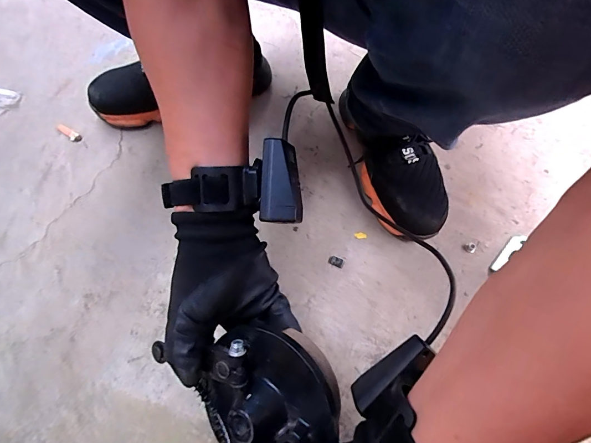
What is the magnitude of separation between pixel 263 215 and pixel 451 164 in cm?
37.3

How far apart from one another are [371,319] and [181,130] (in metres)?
0.298

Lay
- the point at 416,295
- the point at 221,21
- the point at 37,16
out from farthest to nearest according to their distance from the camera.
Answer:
the point at 37,16
the point at 416,295
the point at 221,21

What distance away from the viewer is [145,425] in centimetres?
35.8

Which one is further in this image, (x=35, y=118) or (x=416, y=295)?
(x=35, y=118)

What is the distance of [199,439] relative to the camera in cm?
35.3

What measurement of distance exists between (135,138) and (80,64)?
8.59 inches

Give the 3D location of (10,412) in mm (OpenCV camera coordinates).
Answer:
(-281, 188, 357)

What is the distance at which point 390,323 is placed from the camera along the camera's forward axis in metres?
0.404

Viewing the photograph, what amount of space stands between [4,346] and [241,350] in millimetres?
301

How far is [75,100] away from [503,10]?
2.059 feet

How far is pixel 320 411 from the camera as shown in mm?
267

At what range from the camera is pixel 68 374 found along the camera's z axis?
37.4 centimetres

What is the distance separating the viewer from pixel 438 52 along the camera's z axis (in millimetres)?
141

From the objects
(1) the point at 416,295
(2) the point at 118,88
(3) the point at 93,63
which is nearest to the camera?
(1) the point at 416,295

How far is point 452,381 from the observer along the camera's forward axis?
0.182 metres

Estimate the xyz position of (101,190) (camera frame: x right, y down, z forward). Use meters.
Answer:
(-0.269, -0.044, 0.472)

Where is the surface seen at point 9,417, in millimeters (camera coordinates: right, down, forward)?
(-281, 191, 356)

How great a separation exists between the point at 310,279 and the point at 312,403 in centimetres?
17.0

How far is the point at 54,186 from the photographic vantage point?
0.474 m

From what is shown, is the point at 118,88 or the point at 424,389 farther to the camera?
the point at 118,88

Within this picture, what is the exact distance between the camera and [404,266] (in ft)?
1.435

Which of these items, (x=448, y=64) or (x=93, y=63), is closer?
(x=448, y=64)
